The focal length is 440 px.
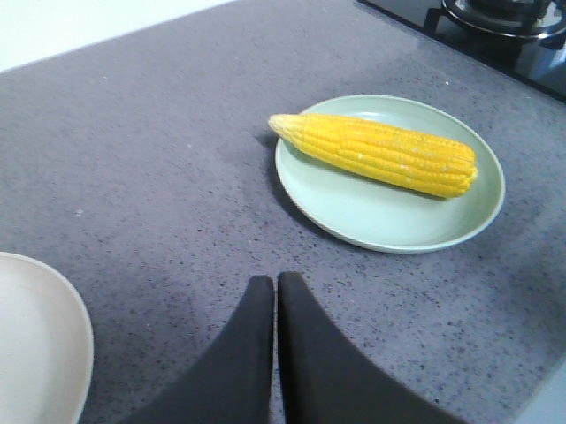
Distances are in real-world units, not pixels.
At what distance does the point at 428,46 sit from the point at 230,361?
1.951 feet

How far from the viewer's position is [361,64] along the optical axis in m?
0.551

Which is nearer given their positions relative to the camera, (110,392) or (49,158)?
(110,392)

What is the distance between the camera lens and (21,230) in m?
0.364

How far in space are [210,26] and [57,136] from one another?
27.7 centimetres

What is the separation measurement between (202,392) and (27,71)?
0.569 meters

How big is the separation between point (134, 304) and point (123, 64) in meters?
0.339

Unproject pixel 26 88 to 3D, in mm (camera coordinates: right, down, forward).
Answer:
(-283, -118, 505)

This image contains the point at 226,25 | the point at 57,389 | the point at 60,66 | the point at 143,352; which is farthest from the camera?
the point at 226,25

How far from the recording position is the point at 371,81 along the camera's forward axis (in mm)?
524

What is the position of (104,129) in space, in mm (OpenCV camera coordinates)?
(-175, -64, 456)

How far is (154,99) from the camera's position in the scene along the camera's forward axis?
49.4 centimetres

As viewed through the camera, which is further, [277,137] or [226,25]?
[226,25]

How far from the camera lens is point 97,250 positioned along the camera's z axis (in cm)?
35.0

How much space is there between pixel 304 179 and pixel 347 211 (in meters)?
0.047

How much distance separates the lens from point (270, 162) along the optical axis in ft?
1.381

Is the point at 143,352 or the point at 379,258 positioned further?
the point at 379,258

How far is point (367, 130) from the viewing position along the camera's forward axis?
372 mm

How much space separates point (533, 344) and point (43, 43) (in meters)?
0.594

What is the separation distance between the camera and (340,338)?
8.3 centimetres

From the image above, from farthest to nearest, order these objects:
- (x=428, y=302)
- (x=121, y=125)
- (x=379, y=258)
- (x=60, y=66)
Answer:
1. (x=60, y=66)
2. (x=121, y=125)
3. (x=379, y=258)
4. (x=428, y=302)

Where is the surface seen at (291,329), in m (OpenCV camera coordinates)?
(0.004, 0.028, 0.088)

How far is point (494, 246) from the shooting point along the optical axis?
1.168 ft
